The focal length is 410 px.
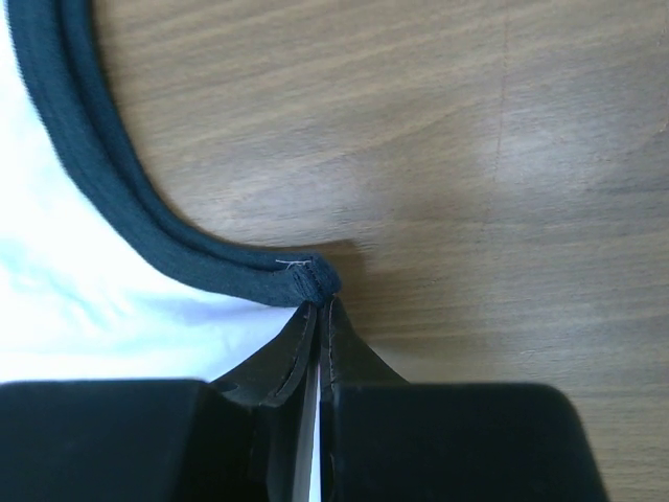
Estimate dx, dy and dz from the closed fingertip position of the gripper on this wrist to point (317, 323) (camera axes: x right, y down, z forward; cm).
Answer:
(0.0, 0.1, -3.0)

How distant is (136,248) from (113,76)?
7.1 centimetres

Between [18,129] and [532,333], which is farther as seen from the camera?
[18,129]

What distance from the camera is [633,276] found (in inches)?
5.52

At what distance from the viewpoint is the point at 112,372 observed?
19.8 cm

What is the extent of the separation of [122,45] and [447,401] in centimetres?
18.8

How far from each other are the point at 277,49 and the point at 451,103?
0.217 feet

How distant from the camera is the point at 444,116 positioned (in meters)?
0.143

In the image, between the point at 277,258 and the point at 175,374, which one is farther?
the point at 175,374

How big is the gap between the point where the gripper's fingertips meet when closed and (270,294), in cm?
2.7

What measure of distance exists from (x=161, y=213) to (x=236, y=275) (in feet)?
0.139

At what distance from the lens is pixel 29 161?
0.182 metres

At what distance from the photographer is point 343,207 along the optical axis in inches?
6.21

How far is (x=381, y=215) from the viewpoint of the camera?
155mm

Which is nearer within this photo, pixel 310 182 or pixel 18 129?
pixel 310 182

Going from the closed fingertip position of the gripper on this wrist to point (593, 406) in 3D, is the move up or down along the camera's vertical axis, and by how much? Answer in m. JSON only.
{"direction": "down", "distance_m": 0.037}

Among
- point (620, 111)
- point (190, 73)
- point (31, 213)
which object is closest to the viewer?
point (620, 111)

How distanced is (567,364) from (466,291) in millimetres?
45

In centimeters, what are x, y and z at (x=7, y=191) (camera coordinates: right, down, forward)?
(-15.1, -2.9, 18.8)

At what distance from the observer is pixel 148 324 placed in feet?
0.611

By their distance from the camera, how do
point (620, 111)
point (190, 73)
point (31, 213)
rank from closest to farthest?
point (620, 111), point (190, 73), point (31, 213)

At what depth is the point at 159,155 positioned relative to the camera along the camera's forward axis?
170mm

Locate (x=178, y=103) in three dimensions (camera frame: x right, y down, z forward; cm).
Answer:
(-6.3, -6.0, 16.4)

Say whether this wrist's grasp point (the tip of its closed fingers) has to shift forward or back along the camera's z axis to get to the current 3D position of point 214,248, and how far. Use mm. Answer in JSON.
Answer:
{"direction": "forward", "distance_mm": 22}

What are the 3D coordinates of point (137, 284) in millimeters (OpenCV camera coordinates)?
(-89, 14, 183)

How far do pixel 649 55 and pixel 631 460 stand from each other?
0.142m

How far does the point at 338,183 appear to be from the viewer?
0.156 m
